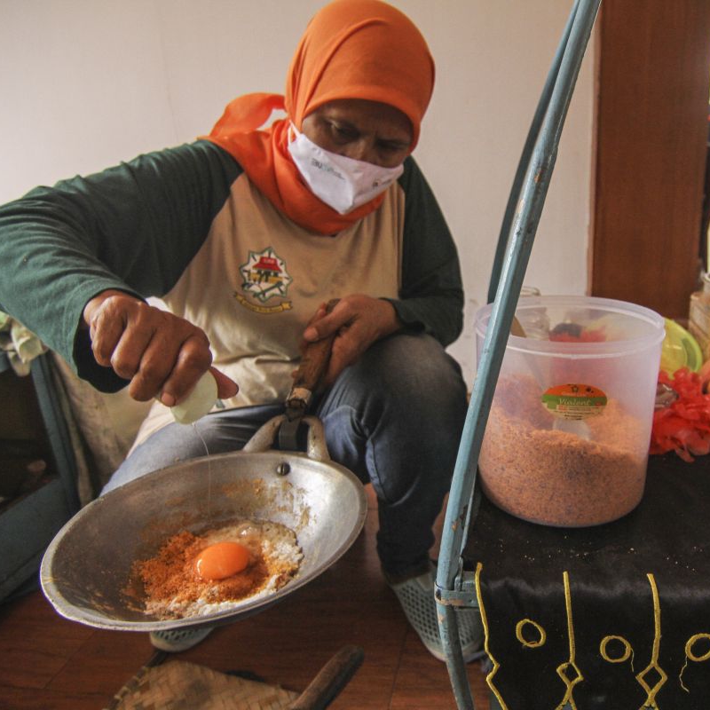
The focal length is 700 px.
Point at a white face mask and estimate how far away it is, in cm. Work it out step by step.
Position in the image: (339, 175)
Endpoints: (290, 155), (382, 192)
Size in the image = √((382 - 290)² + (192 - 155)²) = 99 px
Actual size ≈ 11.8 cm
Distance = focal length · actual size / size in the image = 700 · 11.8 / 99 = 83.4 cm
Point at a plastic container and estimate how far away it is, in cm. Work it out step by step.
Position in the image: (572, 409)
Endpoints: (548, 524), (594, 298)
Size in the image = √((594 - 548)² + (524 - 298)²) = 231 px
Actual size ≈ 19.0 cm
Distance = focal length · actual size / size in the image = 700 · 19.0 / 231 = 57.6 cm
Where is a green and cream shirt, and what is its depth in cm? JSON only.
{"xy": [211, 260], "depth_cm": 87.0}
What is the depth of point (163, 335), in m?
0.560
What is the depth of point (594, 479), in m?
0.573
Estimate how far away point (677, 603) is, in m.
0.518
